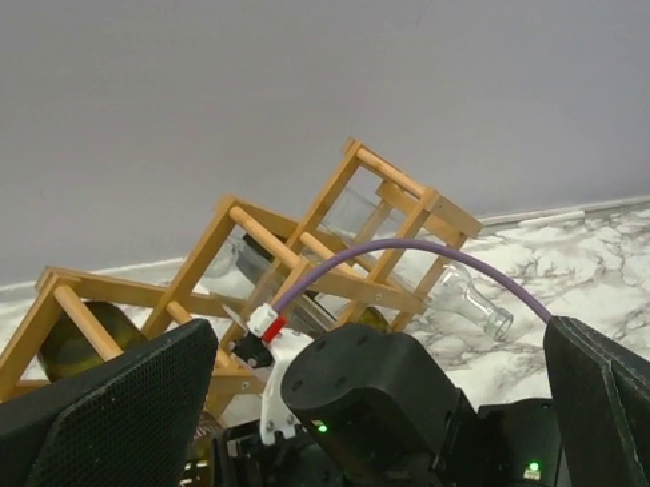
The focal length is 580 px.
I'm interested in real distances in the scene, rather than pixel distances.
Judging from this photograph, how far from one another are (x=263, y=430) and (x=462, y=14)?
1.754 ft

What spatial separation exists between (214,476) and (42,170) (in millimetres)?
492

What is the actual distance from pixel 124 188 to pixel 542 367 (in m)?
0.551

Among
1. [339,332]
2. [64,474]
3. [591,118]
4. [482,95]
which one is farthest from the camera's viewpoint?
[591,118]

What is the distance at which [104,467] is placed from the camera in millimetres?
99

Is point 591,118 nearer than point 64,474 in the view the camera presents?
No

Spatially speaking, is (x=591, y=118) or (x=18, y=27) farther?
(x=591, y=118)

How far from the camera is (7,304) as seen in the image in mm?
766

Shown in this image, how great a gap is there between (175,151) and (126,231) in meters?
0.137

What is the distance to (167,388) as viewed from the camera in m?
0.124

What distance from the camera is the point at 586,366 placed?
4.33 inches

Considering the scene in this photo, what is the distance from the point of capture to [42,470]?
83mm

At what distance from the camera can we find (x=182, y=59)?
0.645 metres

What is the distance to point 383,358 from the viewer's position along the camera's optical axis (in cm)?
26.0

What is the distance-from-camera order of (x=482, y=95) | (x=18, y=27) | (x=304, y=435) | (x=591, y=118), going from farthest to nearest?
(x=591, y=118) → (x=482, y=95) → (x=18, y=27) → (x=304, y=435)

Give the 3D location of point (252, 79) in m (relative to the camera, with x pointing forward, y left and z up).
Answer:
(0.674, 0.078, 0.185)

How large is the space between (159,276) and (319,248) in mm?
298

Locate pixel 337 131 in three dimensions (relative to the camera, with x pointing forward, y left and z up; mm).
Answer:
(740, -18, 141)

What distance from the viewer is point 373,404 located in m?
0.253

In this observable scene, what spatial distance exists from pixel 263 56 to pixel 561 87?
1.314ft

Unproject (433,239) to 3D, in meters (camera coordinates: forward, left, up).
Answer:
(0.639, -0.122, 0.004)

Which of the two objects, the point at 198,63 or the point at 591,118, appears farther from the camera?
the point at 591,118

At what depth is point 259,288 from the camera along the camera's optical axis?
23.79 inches
